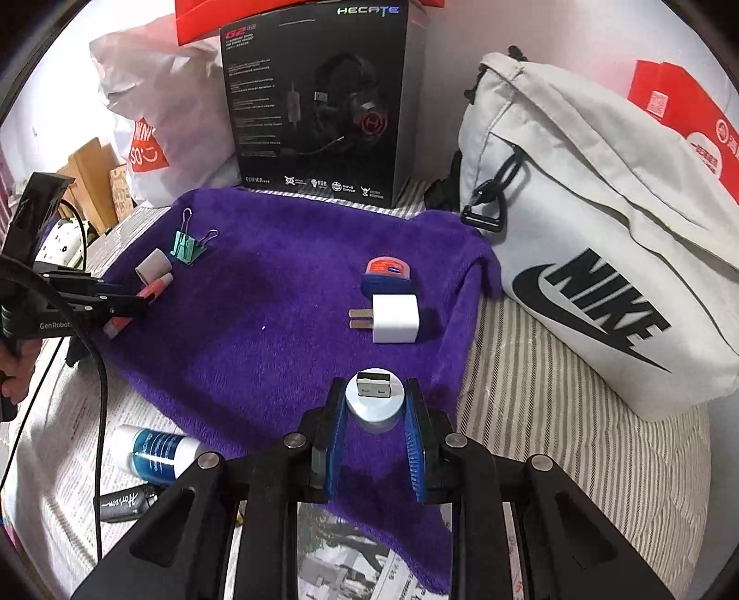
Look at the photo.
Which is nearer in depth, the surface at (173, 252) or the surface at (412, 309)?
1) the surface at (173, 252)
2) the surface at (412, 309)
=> 2
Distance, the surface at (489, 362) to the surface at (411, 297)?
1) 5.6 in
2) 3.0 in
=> 2
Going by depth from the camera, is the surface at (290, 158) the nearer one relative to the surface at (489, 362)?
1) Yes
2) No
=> 2
